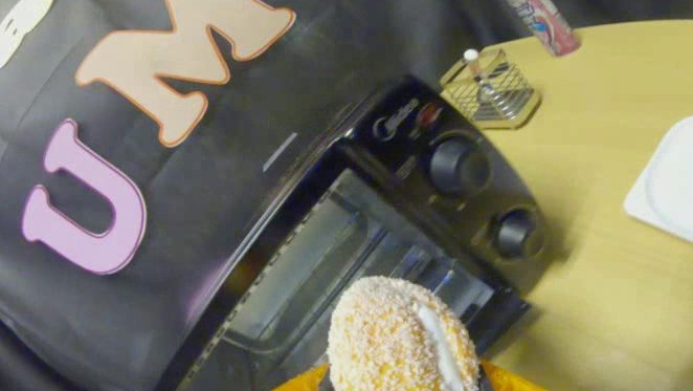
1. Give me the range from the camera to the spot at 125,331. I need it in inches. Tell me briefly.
It's 25 in away.
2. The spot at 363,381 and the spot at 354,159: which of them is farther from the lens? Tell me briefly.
The spot at 354,159 lies farther out.
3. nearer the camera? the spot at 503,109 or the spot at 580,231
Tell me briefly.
Closer: the spot at 580,231
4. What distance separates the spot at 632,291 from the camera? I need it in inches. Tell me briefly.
I'd say 6 in.
